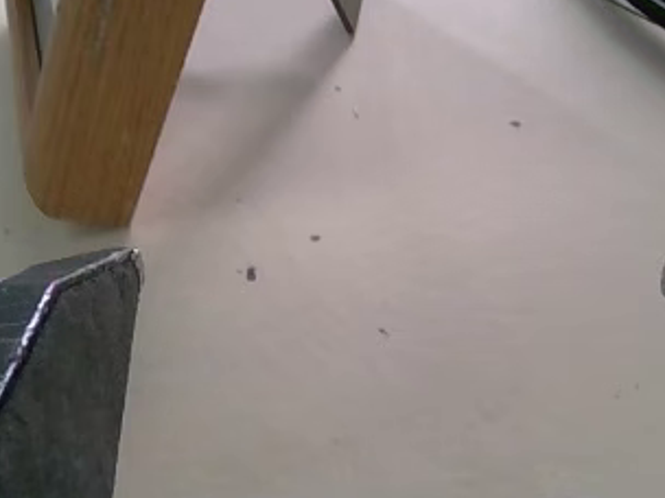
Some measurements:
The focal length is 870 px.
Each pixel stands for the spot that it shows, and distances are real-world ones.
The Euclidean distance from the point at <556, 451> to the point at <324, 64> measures 0.134 m.
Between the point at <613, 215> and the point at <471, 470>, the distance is 0.081 m.
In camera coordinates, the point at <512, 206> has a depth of 0.205 m.
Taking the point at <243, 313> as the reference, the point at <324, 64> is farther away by 0.064 m.
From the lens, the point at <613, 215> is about 0.202 m away.
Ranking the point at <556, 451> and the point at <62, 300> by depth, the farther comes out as the point at <556, 451>.
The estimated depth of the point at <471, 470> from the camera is 0.150 m.
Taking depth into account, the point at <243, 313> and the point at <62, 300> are 0.104 m apart.
